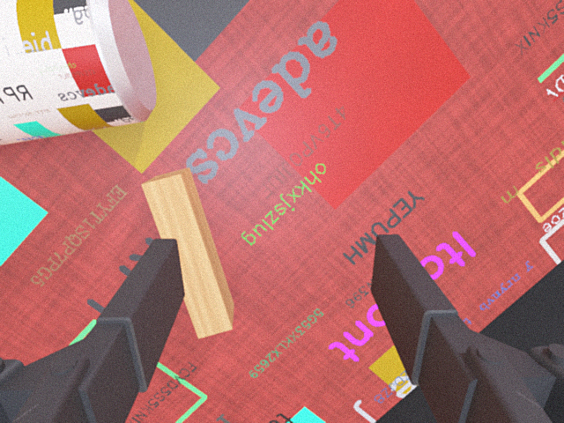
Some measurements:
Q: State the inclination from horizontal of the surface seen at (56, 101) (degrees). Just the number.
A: 39
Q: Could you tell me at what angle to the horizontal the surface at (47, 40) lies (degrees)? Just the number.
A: 1
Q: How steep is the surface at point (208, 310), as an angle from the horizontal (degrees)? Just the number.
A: 0
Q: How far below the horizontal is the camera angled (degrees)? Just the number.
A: 74
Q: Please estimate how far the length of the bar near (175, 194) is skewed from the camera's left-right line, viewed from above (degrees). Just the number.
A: 76
